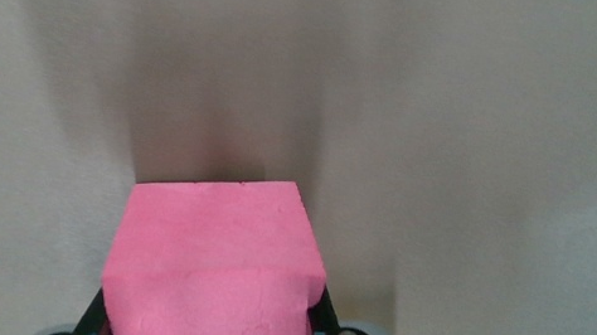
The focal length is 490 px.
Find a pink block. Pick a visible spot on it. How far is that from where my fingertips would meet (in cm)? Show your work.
Where the fingertips would meet: at (215, 294), depth ≈ 16.4 cm
Pink block: at (214, 275), depth ≈ 12.9 cm
Forward = object depth − fingertip depth = 12.9 − 16.4 = -3.5 cm
Right of the fingertips ≈ 0.2 cm
Down from the fingertips ≈ -1.8 cm
Distance = √(forward² + right² + down²) = √((-3.5)² + 0.2² + (-1.8)²) = 3.9 cm
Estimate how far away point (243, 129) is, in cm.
17.7
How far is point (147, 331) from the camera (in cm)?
12.8
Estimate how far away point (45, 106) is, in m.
0.166
